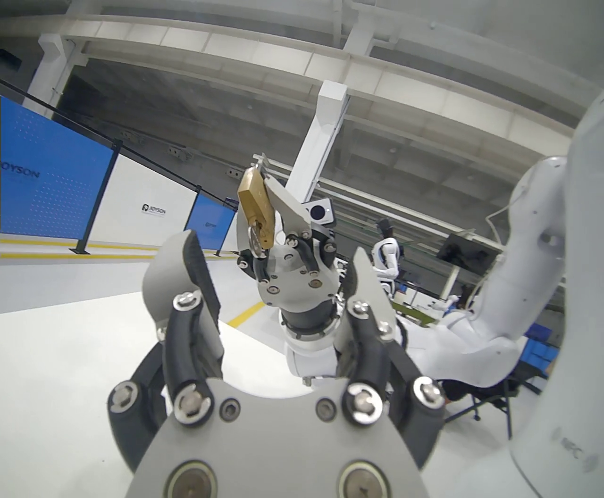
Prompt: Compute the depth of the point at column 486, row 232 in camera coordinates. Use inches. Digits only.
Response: 228.9

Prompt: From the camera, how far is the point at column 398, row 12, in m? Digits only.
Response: 3.161

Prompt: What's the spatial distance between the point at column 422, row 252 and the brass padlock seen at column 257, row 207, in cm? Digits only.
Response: 745.8

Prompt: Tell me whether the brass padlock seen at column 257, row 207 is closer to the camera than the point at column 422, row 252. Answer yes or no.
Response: yes

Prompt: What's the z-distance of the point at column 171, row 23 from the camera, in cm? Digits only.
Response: 375.4

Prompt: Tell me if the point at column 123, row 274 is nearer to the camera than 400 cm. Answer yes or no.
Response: yes

